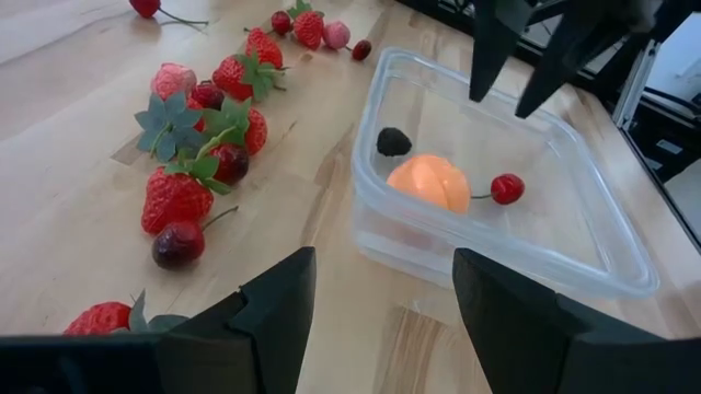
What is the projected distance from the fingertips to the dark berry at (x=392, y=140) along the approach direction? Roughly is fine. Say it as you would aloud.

eighteen centimetres

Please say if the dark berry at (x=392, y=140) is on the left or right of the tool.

right

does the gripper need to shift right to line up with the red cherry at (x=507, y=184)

yes

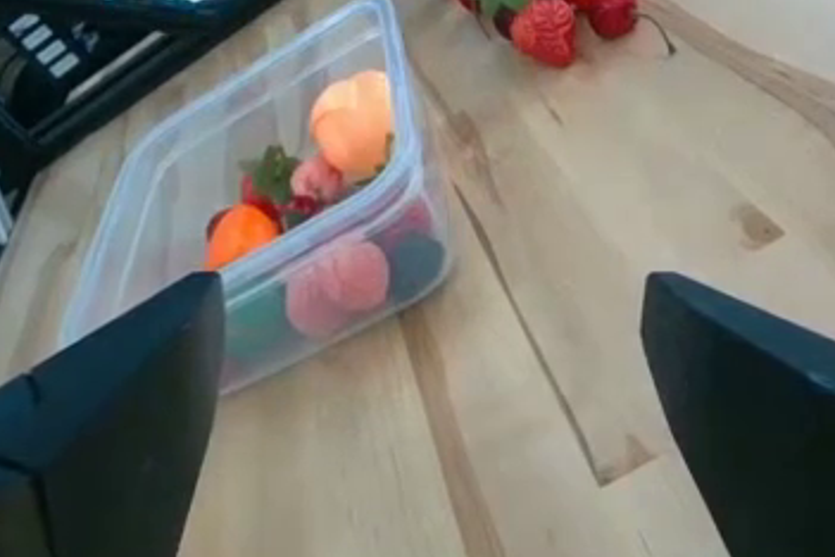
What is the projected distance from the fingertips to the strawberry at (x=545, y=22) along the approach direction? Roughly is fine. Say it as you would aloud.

twenty-seven centimetres

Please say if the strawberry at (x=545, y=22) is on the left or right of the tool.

right

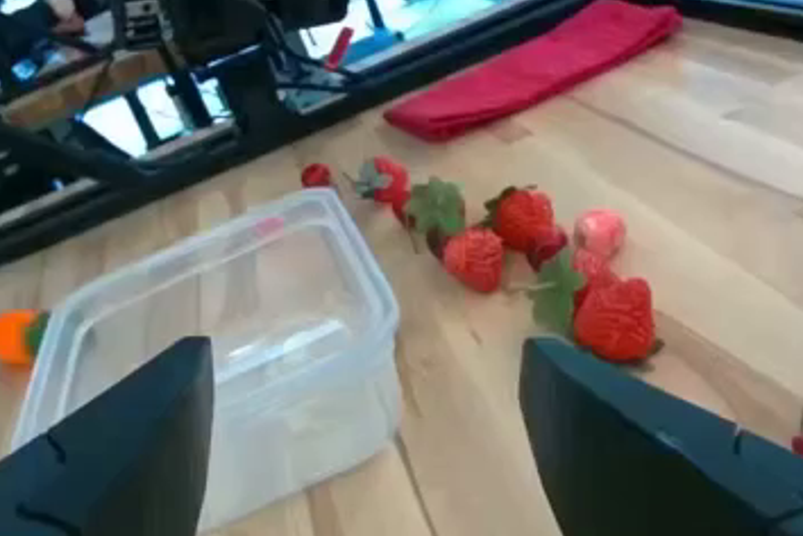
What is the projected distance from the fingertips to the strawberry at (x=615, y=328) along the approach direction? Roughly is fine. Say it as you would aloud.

seventeen centimetres

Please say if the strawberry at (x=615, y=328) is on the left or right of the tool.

right

